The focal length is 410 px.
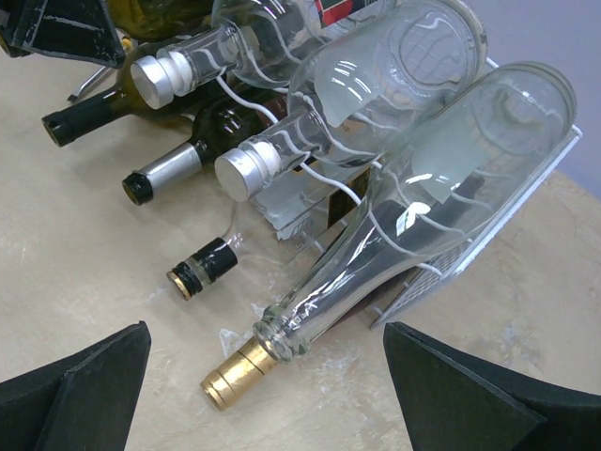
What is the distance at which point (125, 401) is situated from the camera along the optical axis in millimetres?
116

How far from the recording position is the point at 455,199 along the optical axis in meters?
0.27

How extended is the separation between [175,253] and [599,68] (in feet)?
1.64

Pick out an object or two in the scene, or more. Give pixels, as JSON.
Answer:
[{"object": "clear bottle", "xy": [431, 178]}]

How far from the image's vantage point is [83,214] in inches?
14.72

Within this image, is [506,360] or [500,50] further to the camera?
[500,50]

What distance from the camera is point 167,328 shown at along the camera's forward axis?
34.7cm

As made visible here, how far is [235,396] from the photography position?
30.0cm

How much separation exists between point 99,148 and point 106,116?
5.1cm

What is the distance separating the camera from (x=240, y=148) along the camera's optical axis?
0.26 m

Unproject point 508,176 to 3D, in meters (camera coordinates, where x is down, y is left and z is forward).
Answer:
(-0.034, -0.145, 0.294)

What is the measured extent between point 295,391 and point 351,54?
10.78 inches

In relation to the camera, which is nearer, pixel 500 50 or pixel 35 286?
pixel 35 286

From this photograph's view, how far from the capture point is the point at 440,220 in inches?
10.40

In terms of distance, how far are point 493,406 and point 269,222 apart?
0.31 meters

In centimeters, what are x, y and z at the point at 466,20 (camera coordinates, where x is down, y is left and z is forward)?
(-15.8, -12.7, 32.3)

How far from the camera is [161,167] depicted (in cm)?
35.2
